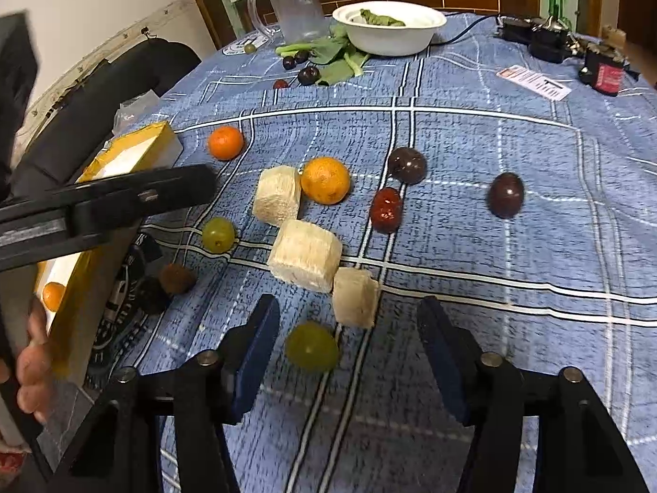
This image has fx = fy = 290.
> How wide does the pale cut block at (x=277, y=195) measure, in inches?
Around 1.2 in across.
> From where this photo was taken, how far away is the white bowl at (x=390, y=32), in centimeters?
28.9 cm, roughly.
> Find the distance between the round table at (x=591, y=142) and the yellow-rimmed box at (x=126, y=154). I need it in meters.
approx 0.535 m
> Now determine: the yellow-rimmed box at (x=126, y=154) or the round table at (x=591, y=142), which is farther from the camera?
That would be the yellow-rimmed box.
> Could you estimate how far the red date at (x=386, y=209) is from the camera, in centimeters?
16.9 cm, roughly.
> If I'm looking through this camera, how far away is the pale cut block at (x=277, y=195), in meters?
0.178 m, roughly.
